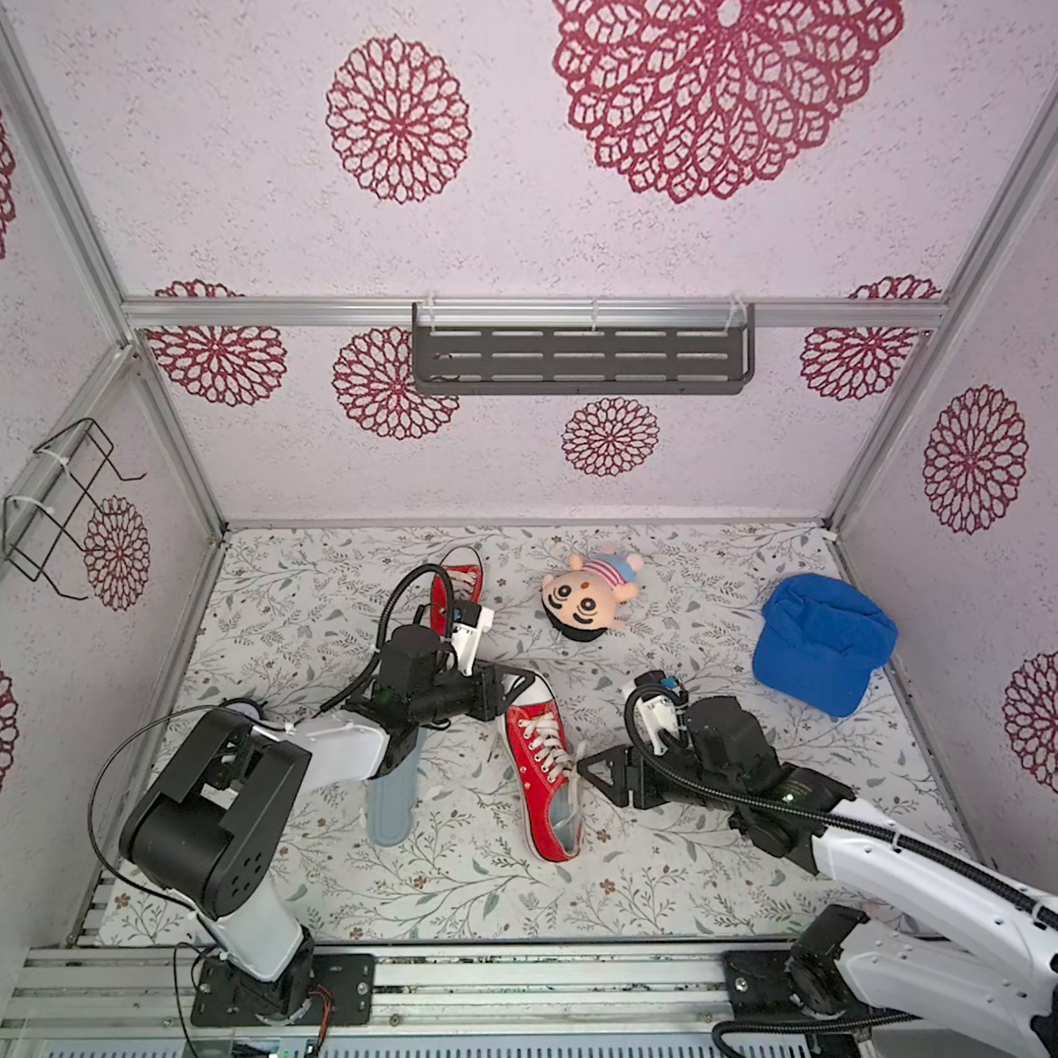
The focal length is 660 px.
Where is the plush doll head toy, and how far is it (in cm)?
(581, 602), 101.6 cm
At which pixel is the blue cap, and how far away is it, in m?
(820, 644), 1.023 m
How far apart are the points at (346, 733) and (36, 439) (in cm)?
55.4
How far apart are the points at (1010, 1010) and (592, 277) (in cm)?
90.7
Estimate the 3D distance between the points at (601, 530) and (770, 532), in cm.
31.6
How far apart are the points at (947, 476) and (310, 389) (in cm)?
99.7
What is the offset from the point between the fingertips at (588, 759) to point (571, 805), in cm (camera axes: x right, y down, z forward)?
-1.9, 5.9, 1.0
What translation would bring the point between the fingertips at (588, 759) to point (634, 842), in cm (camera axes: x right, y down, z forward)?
7.0, 12.8, 6.8
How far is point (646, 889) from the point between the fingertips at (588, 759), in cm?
19.1
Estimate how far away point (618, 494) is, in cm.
125.0
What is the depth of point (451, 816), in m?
0.887
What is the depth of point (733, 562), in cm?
118.6
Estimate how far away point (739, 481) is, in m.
1.221
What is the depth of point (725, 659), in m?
1.050
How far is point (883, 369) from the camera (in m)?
1.044
